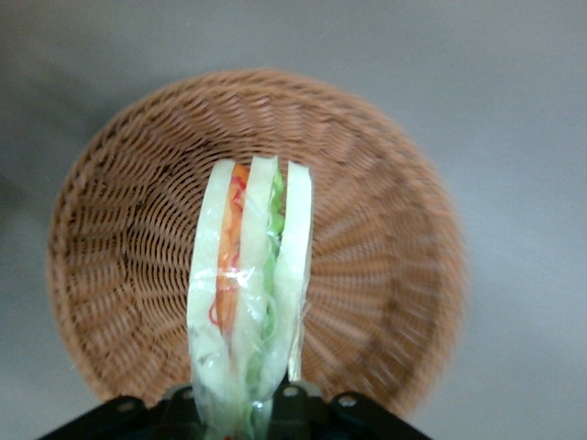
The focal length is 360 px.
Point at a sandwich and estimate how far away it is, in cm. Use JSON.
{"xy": [249, 272], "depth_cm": 12.0}
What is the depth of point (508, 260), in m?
0.29
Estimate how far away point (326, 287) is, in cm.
28.3
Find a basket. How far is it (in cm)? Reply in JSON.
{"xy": [386, 295], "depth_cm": 28.1}
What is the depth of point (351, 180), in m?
0.27
